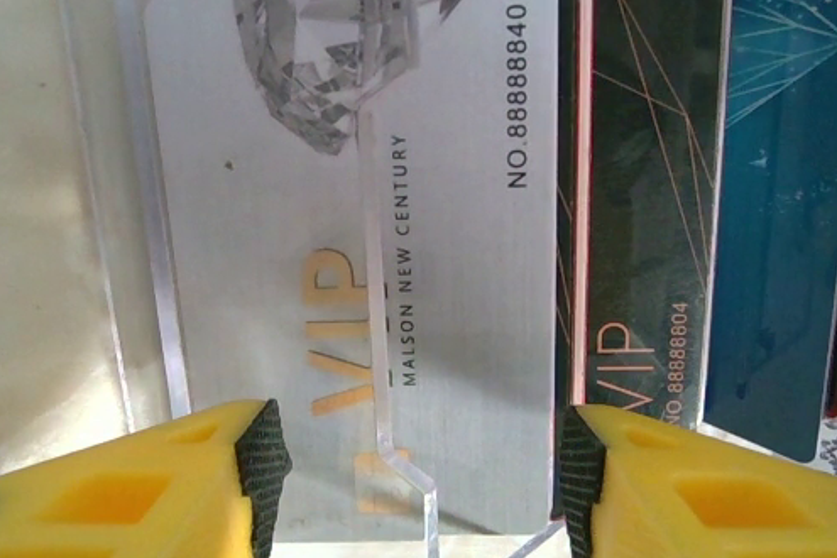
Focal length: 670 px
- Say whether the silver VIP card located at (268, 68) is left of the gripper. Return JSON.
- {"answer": true}
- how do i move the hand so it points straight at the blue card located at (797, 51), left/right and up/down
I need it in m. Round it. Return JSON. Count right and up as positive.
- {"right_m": 0.06, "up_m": 0.05}
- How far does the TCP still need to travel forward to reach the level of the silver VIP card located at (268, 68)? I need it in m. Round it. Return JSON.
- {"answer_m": 0.02}
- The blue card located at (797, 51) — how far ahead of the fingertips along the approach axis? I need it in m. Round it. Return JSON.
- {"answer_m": 0.04}
